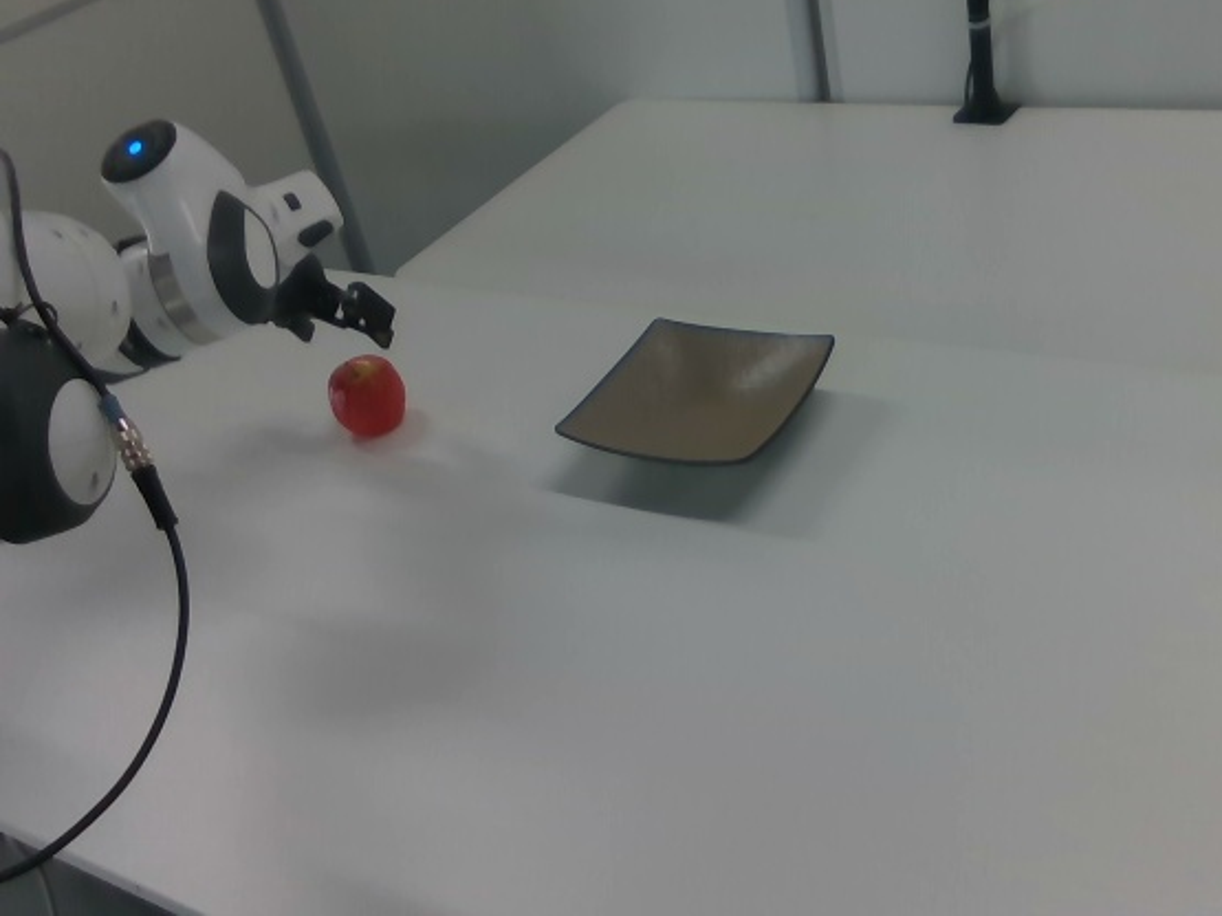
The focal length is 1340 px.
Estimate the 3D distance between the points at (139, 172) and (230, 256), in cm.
9.5
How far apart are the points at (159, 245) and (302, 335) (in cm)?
32.5
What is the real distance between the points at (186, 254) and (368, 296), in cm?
24.6
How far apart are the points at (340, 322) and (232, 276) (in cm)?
24.1
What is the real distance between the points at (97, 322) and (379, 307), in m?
0.47
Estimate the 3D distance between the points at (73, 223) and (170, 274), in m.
0.20
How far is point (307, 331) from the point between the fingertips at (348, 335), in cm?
4.5
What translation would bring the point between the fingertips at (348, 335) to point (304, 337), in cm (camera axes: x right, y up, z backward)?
-4.6, -0.2, -0.2
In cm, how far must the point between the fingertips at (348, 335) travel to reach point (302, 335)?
4.7
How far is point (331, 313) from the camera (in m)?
1.30
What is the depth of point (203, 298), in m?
1.06
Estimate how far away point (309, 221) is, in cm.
119.1
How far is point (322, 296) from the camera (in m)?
1.27
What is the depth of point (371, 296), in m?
1.29
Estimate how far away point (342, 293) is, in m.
1.27
